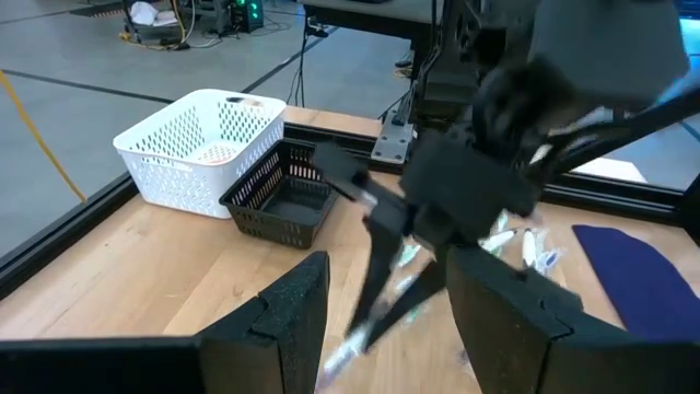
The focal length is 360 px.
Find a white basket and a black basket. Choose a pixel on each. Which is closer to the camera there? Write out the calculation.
White basket: at (195, 146), depth ≈ 53.4 cm
Black basket: at (278, 201), depth ≈ 46.5 cm
Depths: 46.5 < 53.4
Answer: black basket
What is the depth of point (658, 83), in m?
0.136
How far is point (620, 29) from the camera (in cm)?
14.0
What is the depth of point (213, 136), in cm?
56.1
